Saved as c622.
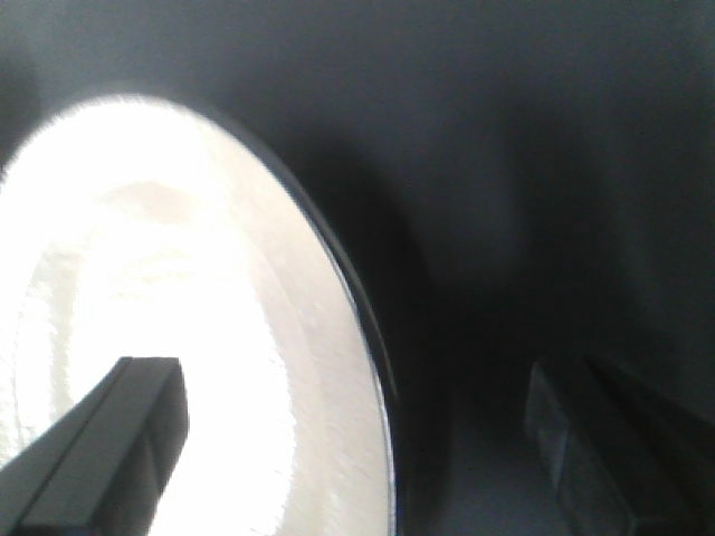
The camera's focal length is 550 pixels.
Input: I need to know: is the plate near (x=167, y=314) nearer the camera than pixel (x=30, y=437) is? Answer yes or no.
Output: Yes.
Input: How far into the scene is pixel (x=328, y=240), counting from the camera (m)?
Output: 0.135
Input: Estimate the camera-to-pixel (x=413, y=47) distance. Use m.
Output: 0.174
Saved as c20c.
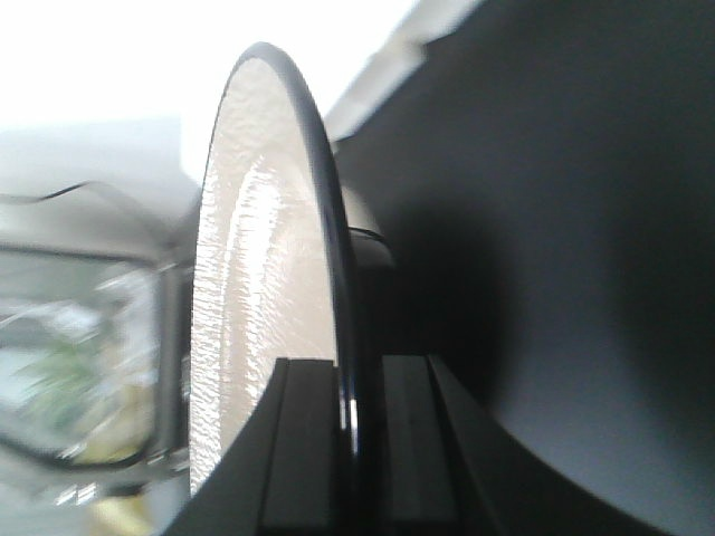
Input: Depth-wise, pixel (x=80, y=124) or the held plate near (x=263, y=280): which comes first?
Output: held plate near (x=263, y=280)
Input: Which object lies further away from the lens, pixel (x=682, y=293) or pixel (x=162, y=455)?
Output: pixel (x=162, y=455)
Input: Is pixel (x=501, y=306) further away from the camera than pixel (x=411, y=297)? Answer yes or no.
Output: No.
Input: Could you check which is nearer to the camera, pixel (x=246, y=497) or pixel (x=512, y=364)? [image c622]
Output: pixel (x=512, y=364)
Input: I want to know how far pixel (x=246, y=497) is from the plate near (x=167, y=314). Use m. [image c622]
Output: 0.071
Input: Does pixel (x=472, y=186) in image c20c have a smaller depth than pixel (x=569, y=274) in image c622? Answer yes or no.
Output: No.
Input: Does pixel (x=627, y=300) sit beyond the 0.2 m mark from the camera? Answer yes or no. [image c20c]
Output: Yes.
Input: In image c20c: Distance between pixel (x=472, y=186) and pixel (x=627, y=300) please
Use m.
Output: 0.131
